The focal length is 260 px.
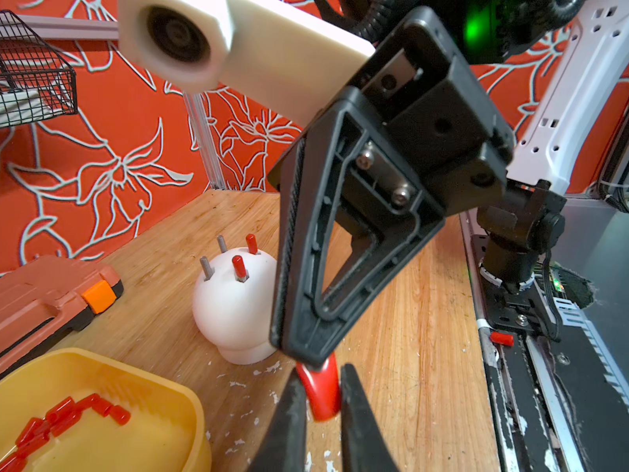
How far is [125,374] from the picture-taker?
28.1 cm

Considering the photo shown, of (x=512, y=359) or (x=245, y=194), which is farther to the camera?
(x=245, y=194)

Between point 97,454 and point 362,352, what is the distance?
0.958 ft

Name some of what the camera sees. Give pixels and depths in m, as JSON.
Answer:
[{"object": "white dome", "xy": [231, 304], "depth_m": 0.285}]

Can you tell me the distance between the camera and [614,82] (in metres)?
0.274

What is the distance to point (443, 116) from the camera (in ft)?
0.321

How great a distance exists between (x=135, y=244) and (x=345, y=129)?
2.191 feet

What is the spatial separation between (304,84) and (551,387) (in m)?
0.372

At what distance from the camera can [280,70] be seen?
0.114 metres

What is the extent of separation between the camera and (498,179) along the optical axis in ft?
0.335

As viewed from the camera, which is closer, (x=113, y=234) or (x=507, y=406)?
(x=507, y=406)

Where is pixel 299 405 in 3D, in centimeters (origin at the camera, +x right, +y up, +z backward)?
(-0.4, -4.6, -7.8)

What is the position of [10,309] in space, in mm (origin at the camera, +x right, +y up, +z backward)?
(-430, -97, -388)

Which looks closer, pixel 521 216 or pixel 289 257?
pixel 289 257

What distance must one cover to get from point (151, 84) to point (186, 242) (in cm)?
43.0

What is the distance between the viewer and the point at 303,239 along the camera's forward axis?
0.092 m

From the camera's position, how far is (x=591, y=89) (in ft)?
0.909

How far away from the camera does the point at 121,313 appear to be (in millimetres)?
440
